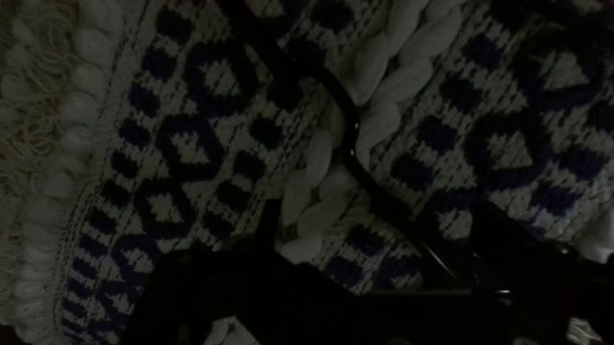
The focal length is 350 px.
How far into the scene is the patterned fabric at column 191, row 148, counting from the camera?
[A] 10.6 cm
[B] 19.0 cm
B
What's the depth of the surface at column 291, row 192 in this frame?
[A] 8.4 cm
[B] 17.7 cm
B
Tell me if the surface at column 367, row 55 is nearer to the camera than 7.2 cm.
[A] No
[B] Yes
A
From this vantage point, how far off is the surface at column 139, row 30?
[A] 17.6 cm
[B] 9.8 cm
A
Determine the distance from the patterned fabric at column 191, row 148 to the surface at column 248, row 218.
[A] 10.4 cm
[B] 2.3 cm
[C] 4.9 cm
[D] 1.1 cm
C
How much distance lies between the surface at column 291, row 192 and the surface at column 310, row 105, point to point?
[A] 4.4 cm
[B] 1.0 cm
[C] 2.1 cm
A
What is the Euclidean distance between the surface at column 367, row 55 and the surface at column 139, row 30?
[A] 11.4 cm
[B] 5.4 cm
A
